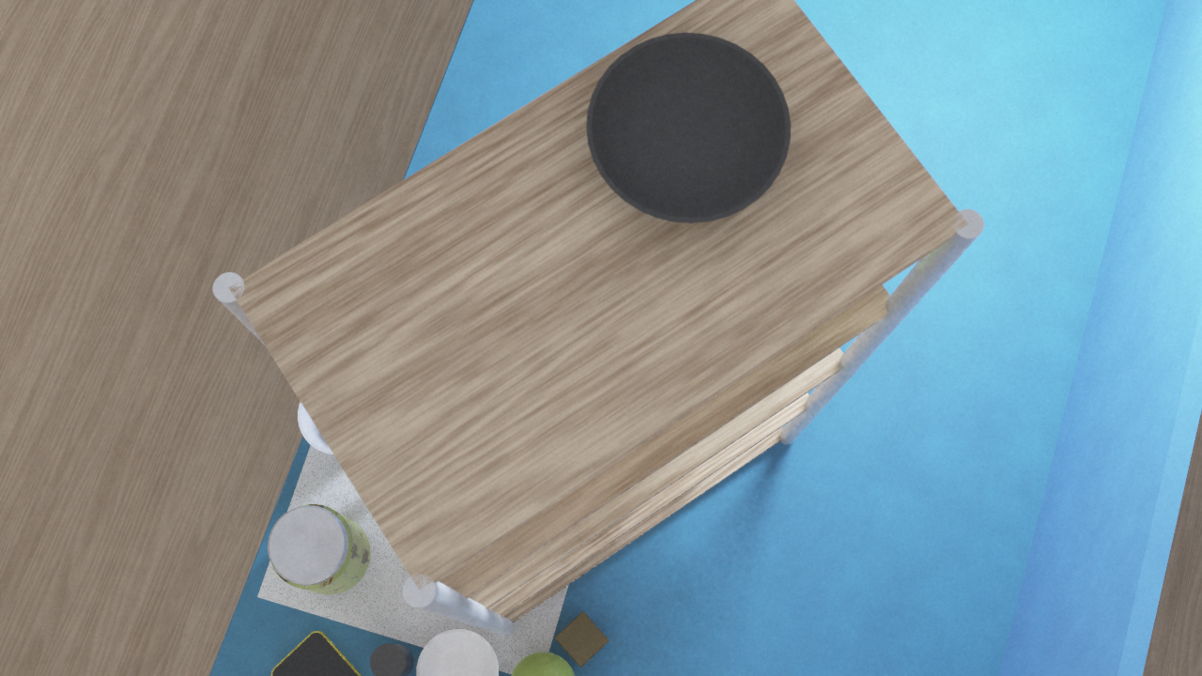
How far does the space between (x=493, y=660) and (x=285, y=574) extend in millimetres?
244

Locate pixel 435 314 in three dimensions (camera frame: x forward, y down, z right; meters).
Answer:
(0.746, -0.014, -0.094)

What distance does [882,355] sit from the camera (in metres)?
1.498

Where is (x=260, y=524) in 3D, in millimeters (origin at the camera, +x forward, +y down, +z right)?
(2137, 304, -556)

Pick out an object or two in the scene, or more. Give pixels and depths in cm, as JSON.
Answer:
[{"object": "cylinder", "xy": [392, 660], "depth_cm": 135.1}, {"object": "cube", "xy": [581, 638], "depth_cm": 137.9}]

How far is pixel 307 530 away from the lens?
1.313 metres

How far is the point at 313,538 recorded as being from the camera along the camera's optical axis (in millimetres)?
1311

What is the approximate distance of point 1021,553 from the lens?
1.445 m

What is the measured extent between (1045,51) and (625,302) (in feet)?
3.436

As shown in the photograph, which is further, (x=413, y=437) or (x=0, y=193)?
(x=0, y=193)

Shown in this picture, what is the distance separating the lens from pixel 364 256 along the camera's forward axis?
754 mm

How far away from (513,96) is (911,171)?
87.5cm

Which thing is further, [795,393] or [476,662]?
[476,662]

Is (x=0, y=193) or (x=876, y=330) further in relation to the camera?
(x=0, y=193)

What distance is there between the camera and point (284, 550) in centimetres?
130.8

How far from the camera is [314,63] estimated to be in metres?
2.336

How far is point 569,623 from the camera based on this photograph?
4.539 feet

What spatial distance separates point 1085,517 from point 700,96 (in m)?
0.748
